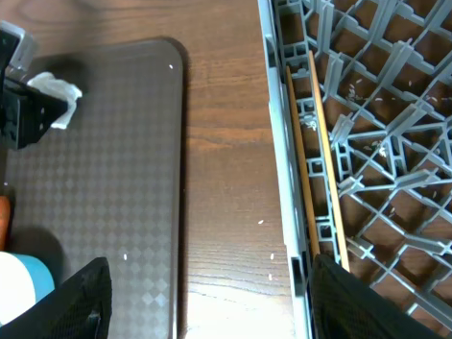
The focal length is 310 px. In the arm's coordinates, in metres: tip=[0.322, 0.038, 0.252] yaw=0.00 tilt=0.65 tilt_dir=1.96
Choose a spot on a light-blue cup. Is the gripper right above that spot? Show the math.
Light-blue cup: pixel (9, 281)
Where the gripper would land: (281, 239)
Error right in the picture: about -0.357 m
Error up in the picture: about -0.062 m
Picture right, in the arm's axes = (cos(yaw), sin(yaw)) = (cos(0.00), sin(0.00)) = (1.000, 0.000)
Picture up, in the arm's axes = (-sin(yaw), cos(yaw)) = (0.000, 1.000)
Move = error right * picture right + error up * picture up = -0.357 * (1.000, 0.000) + (-0.062) * (0.000, 1.000) = (-0.357, -0.062) m
Target = tip + move = (0.322, 0.038) + (-0.357, -0.062) = (-0.035, -0.024) m
Distance to move = sqrt((-0.357)^2 + (-0.062)^2) = 0.362 m
Lined up (within 0.02 m)? 0.362 >= 0.02, so no
